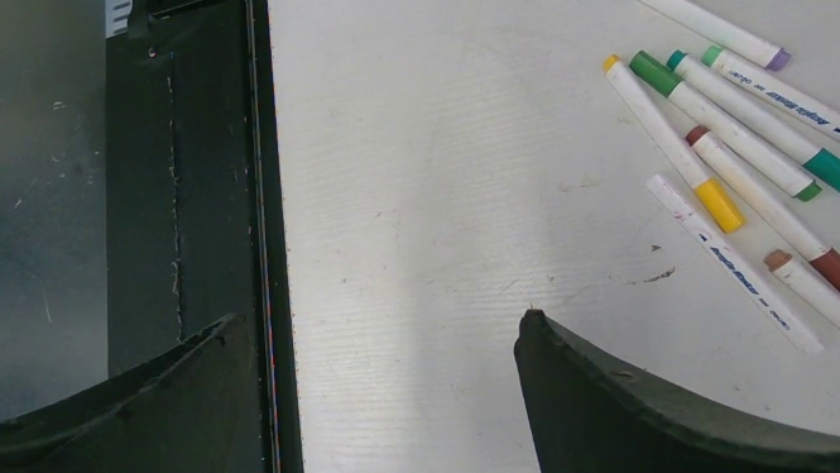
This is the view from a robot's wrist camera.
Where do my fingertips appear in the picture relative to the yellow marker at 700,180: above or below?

Below

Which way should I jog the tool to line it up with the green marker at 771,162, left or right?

Right

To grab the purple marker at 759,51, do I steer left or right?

Right

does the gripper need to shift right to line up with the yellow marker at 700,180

Yes

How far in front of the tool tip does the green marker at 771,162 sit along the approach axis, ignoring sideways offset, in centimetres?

14.5 cm

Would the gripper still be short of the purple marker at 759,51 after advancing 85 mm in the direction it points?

Yes

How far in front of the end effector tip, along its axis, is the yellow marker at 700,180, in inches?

5.7 in

